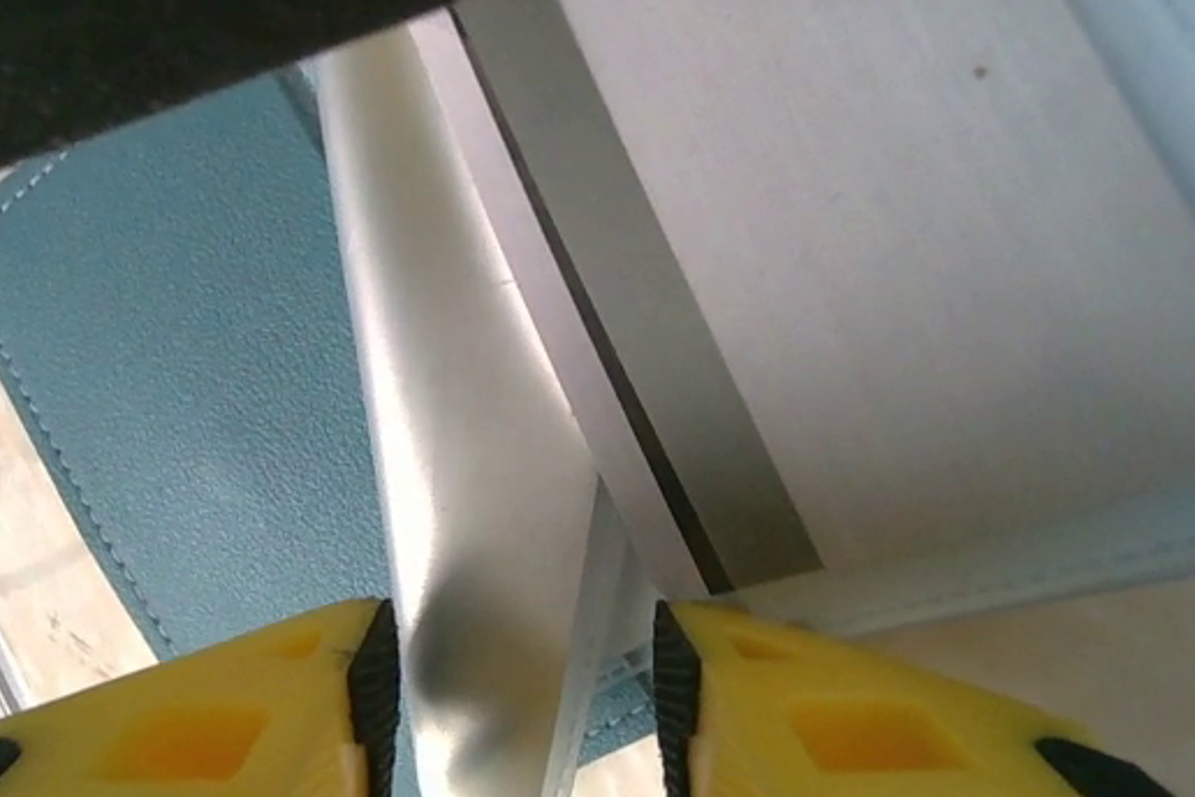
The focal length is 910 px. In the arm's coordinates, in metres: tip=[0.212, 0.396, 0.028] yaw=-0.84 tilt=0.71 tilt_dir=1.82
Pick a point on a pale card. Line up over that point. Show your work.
Pale card: pixel (480, 522)
Spot straight below the gripper: (537, 638)
Gap right in the picture: about -0.007 m
Gap up in the picture: about 0.012 m
Picture right, in the arm's axes = (cos(yaw), sin(yaw)) = (cos(-0.84), sin(-0.84)) = (0.667, -0.745)
Picture up, in the arm's axes = (-sin(yaw), cos(yaw)) = (0.745, 0.667)
Move = gap right * picture right + gap up * picture up = -0.007 * (0.667, -0.745) + 0.012 * (0.745, 0.667) = (0.004, 0.013) m
Goal = tip + move = (0.212, 0.396) + (0.004, 0.013) = (0.216, 0.409) m
Length of the move = sqrt(0.004^2 + 0.013^2) = 0.014 m
Lined up to begin with (within 0.02 m)? 0.014 < 0.02, so yes
